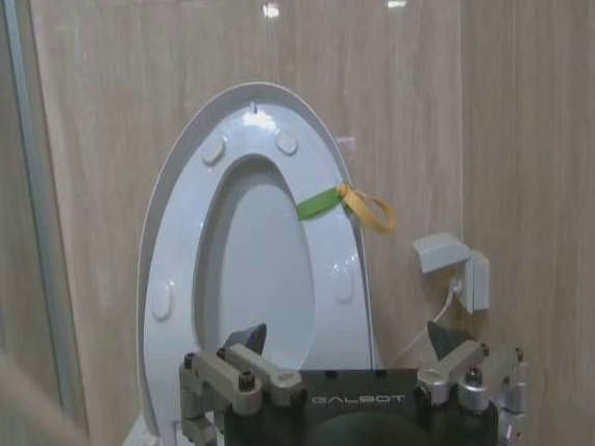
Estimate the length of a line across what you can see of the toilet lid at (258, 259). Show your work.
True span ≈ 37.3 cm
Edges: (139, 271), (363, 249)
Span in the image = √((363 - 139)² + (271 - 249)²) = 225 px
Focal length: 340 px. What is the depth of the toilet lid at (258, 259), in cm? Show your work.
Distance from the camera = focal length × true span / span in the image = 340 × 37.3 / 225 = 56.4 cm
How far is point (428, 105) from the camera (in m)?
0.88
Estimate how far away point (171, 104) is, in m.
0.86
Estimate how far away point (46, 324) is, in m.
0.87
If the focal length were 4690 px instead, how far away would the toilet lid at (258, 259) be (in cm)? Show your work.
Distance from the camera = focal length × true span / span in the image = 4690 × 37.3 / 225 = 777.5 cm
